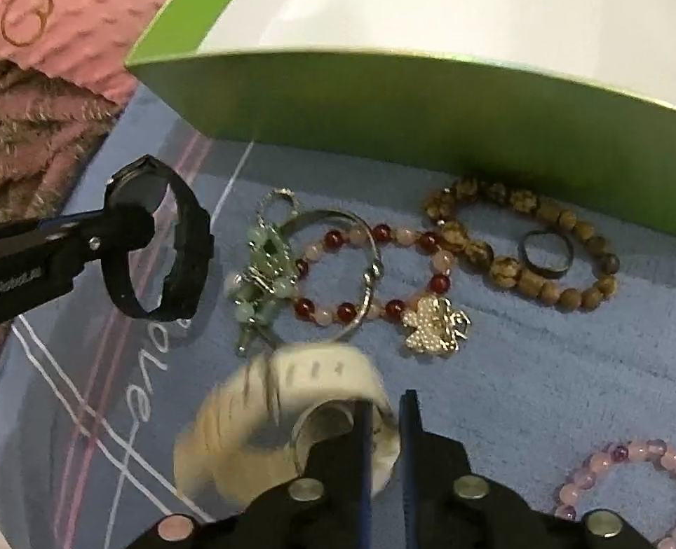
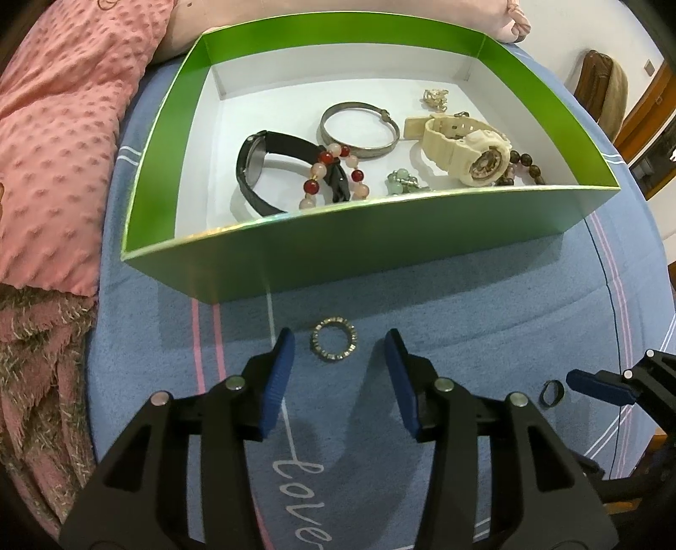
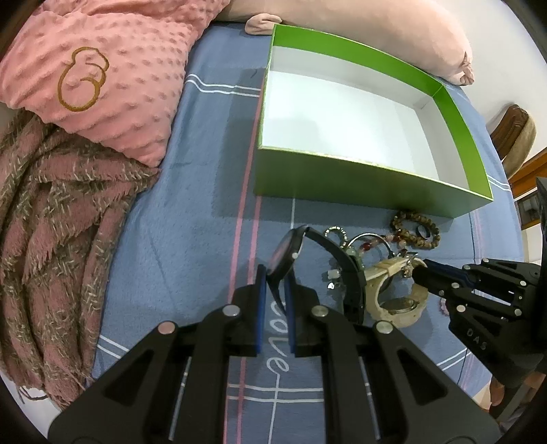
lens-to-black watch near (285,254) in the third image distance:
10.3 cm
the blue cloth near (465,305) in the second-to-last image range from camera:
13.6 cm
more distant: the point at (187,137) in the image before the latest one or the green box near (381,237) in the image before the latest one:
the point at (187,137) in the image before the latest one
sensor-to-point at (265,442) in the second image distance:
11.0 cm
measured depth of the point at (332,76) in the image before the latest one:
19.5 cm
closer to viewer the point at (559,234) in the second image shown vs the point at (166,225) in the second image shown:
the point at (166,225) in the second image shown
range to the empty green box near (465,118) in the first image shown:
13.0 cm
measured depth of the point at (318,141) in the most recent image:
20.9 cm
